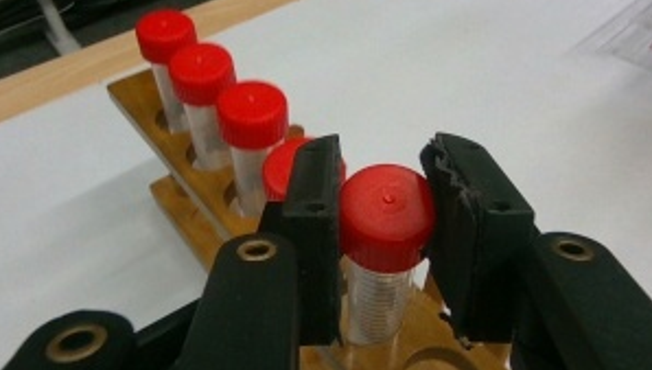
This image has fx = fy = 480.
<question>is the camera less than 10 cm away from the surface at (313, 296)</question>
<answer>yes</answer>
<question>is the camera less than 30 cm away from the surface at (438, 322)</question>
<answer>yes</answer>
<question>is the camera less than 6 cm away from the surface at (276, 171)</question>
<answer>no</answer>
<question>is the camera less than 240 cm away from the surface at (53, 27)</question>
<answer>yes</answer>
